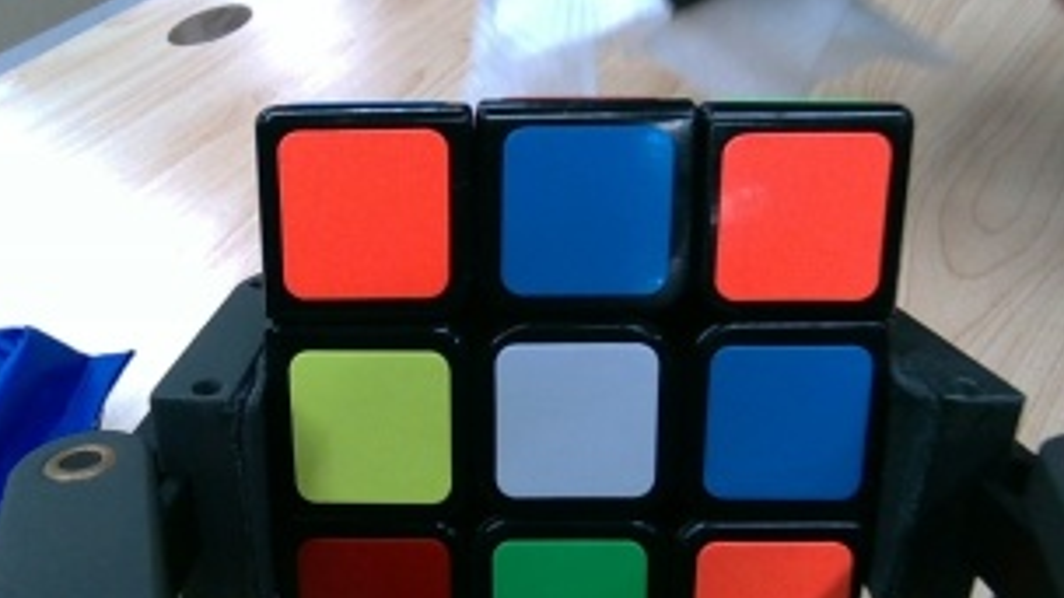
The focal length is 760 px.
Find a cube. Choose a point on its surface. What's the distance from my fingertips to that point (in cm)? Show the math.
Where the fingertips would meet: pixel (529, 354), depth ≈ 11.4 cm
Cube: pixel (582, 393), depth ≈ 7.7 cm
Ahead = object depth − fingertip depth = 7.7 − 11.4 = -3.7 cm
Right of the fingertips ≈ 0.2 cm
Down from the fingertips ≈ 0.2 cm
Distance = √(ahead² + right² + down²) = √((-3.7)² + 0.2² + 0.2²) = 3.7 cm
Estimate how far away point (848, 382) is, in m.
0.075
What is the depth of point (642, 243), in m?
0.074
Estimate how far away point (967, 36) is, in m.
0.282
